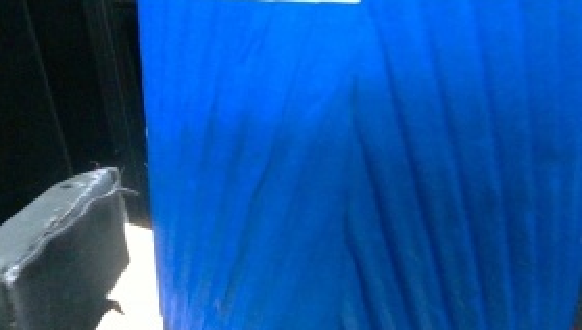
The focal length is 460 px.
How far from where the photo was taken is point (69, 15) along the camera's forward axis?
116.4 cm

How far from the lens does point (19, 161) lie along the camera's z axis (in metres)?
1.11

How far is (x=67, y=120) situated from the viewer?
121.6 centimetres

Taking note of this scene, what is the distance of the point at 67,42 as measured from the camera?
1174mm

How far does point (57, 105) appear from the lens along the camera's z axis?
1179 mm

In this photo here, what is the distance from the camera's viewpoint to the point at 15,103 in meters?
1.08

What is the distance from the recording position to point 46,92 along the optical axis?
45.26 inches

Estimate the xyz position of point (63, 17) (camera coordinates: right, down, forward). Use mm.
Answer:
(-581, -377, 1149)

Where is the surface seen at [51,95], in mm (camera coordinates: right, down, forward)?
(-617, -180, 1158)

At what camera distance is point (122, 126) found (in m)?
1.31

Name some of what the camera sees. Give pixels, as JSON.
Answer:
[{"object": "blue ribbed paper cup", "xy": [384, 195]}]
